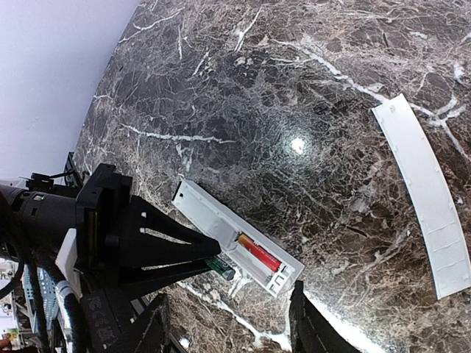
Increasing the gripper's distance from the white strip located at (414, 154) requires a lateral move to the left.
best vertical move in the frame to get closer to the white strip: up
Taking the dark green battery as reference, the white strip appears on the right side in the photo.
